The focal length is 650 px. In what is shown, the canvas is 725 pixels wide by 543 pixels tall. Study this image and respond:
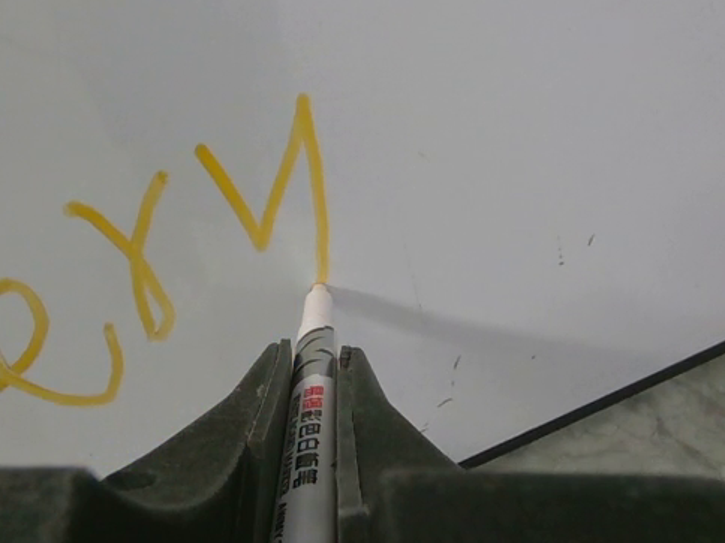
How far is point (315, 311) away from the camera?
16.5cm

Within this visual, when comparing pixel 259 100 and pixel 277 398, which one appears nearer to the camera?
pixel 277 398

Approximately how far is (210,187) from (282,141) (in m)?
0.021

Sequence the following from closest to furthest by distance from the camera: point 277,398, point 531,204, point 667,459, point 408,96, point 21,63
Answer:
point 277,398, point 21,63, point 408,96, point 531,204, point 667,459

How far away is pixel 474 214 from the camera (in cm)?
18.1

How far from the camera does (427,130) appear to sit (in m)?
0.165

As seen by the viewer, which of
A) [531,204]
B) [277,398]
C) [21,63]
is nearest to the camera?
[277,398]

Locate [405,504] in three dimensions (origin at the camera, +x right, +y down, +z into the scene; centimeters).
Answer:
(0.2, 1.2, 3.4)

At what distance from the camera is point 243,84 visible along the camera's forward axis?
0.490 ft

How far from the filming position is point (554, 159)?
0.176m

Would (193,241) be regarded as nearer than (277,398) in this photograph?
No

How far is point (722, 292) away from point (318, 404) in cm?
16.1

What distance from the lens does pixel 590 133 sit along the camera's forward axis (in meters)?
0.174

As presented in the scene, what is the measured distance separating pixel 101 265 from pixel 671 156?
15.8cm

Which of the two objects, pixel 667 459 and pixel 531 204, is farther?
pixel 667 459

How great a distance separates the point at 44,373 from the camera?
180mm

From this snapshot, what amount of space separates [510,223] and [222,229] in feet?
0.261

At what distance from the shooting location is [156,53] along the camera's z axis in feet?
0.465

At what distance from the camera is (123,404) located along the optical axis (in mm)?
191

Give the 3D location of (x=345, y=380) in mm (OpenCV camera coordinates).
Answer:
(-3, 20, 120)

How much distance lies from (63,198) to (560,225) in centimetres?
13.4

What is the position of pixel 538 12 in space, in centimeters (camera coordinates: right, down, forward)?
(4.1, -6.1, 15.4)
